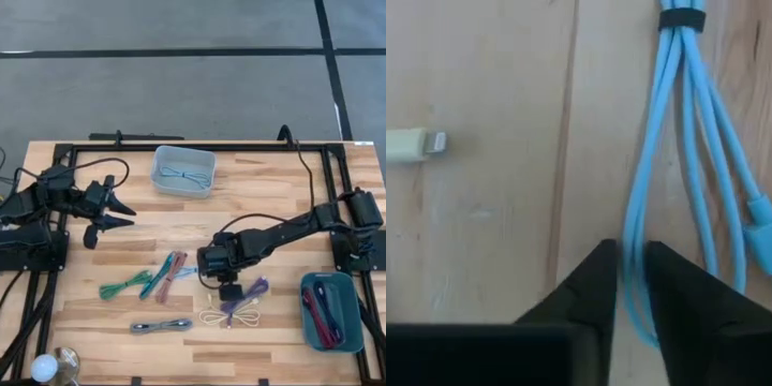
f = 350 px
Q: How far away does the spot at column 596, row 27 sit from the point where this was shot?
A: 4.1 inches
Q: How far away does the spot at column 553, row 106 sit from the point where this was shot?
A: 4.2 inches
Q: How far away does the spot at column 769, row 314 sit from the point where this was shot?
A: 2.4 inches
